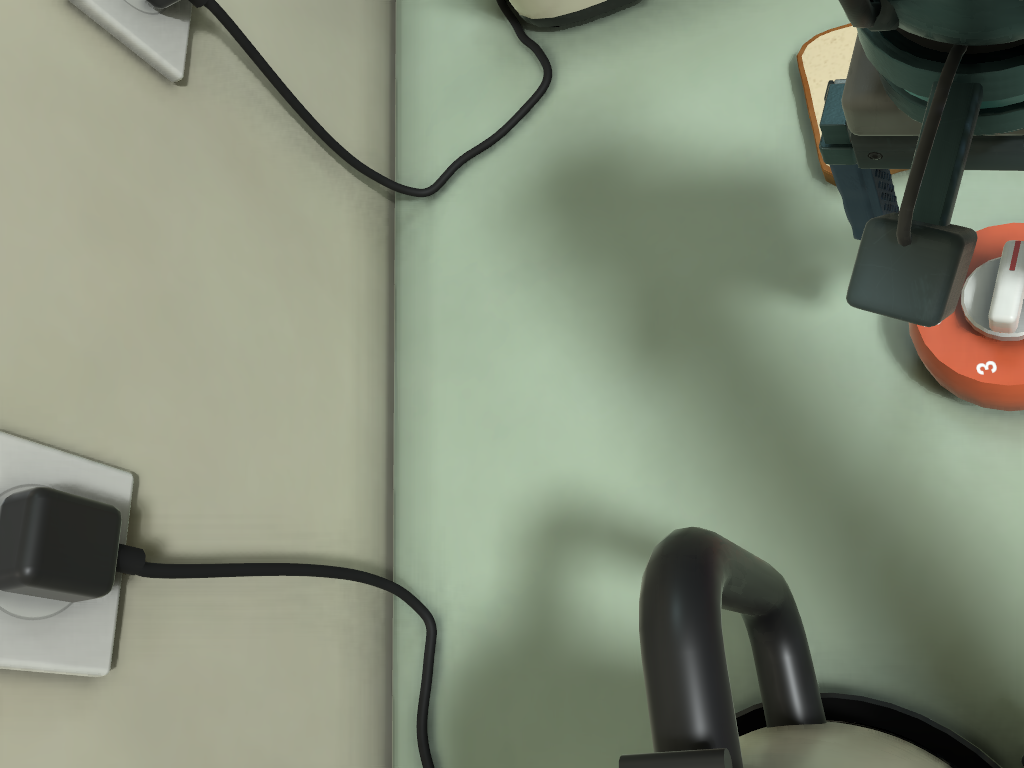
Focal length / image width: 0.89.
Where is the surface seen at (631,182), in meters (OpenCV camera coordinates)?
(0.074, -0.125, 0.571)

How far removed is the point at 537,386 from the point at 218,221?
0.667 feet

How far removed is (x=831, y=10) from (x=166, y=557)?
47.6cm

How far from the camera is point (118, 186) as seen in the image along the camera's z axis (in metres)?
0.435

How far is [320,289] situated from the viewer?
1.854 ft

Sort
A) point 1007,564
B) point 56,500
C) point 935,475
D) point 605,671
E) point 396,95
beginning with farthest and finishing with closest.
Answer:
1. point 396,95
2. point 605,671
3. point 935,475
4. point 1007,564
5. point 56,500

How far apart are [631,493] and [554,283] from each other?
147mm

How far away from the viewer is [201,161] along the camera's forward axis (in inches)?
19.40

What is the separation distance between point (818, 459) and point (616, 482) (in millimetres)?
108

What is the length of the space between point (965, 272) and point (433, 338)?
403 mm

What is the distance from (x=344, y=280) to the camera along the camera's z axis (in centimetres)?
59.1

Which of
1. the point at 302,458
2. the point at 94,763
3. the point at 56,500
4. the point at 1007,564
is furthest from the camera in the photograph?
the point at 302,458

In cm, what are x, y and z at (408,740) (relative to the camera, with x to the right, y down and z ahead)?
(-5.8, 19.9, 51.3)

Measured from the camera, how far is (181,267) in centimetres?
46.1

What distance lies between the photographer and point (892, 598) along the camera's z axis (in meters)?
0.423

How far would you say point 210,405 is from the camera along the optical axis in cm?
45.7

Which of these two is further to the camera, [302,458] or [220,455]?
[302,458]

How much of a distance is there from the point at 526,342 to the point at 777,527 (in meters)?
0.191

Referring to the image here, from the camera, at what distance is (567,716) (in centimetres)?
47.5

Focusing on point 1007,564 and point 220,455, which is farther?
point 220,455

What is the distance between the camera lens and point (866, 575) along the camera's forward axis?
43.1 cm

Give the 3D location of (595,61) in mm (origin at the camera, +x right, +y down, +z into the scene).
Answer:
(56, -217, 619)

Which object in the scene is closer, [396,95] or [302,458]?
[302,458]
